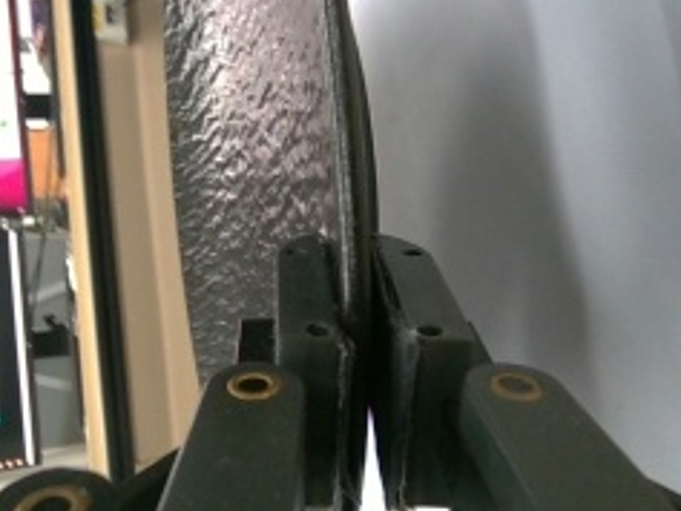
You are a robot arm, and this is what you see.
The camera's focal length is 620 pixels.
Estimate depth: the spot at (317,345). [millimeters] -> 81 mm
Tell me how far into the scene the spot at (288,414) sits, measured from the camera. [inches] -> 2.7 in
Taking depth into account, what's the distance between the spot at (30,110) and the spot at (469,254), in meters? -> 1.696 m
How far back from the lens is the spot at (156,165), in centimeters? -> 128.7 cm
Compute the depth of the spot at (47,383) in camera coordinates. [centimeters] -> 182.9 cm
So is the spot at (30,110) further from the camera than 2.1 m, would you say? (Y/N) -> N
